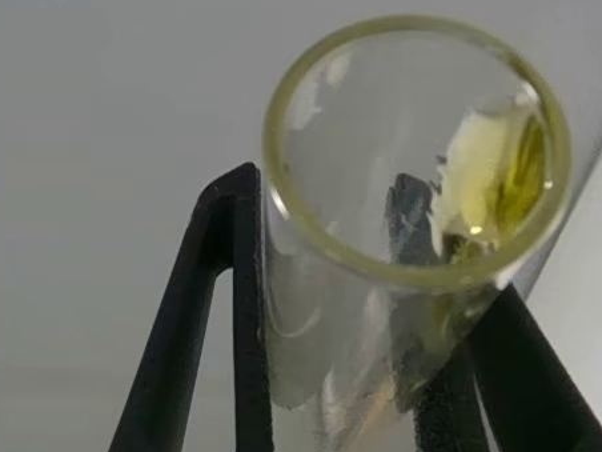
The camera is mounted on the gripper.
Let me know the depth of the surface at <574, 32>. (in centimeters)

Close to 45.9cm.

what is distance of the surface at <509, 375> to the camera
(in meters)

The camera is 0.097m from the surface at <509, 375>.

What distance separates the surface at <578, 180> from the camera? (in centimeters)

That's 52.2cm.

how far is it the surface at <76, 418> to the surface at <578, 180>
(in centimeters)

Just about 36.6cm.

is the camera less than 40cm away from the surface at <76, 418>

no

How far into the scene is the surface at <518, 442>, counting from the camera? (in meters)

Maybe 0.093m.

